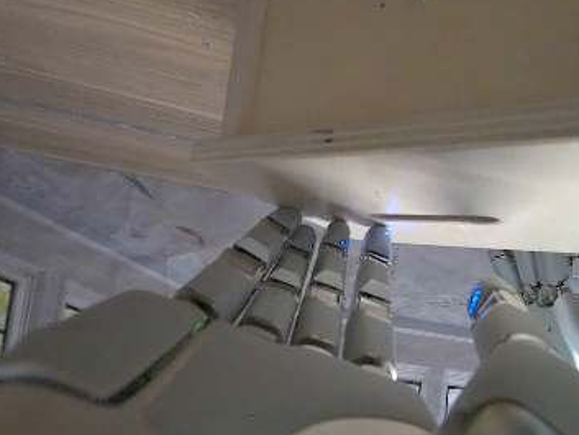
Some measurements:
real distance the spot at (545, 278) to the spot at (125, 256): 71.8 cm
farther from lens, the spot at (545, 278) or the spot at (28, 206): the spot at (28, 206)
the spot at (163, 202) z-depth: 78.6 cm
